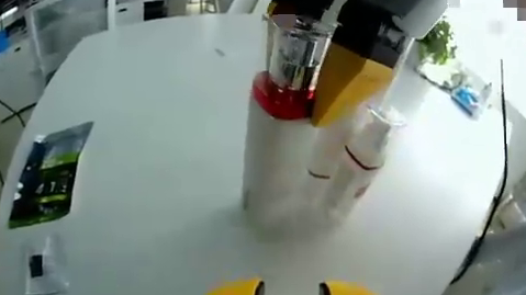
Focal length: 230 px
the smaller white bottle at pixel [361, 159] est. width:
3 centimetres
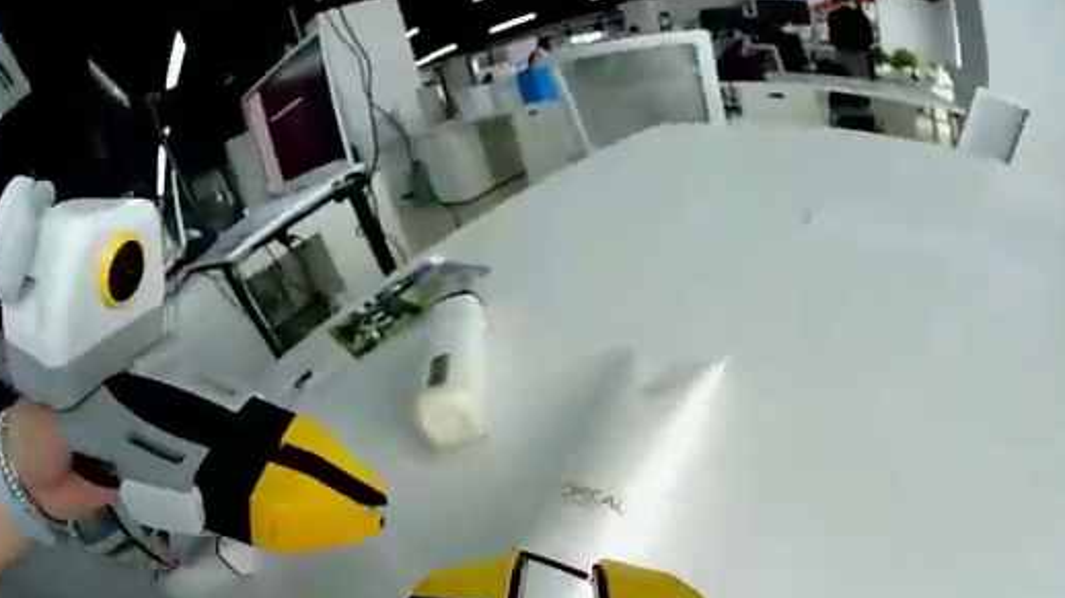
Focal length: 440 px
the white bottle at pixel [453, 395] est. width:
4 centimetres
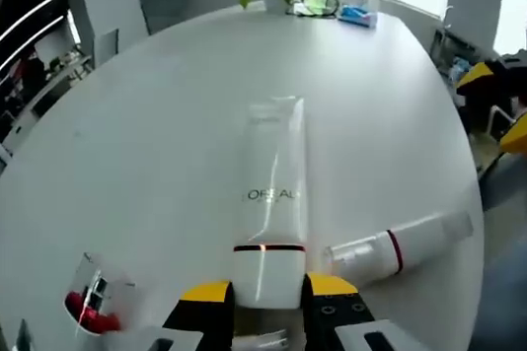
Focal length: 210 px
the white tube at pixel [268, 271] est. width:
4 centimetres
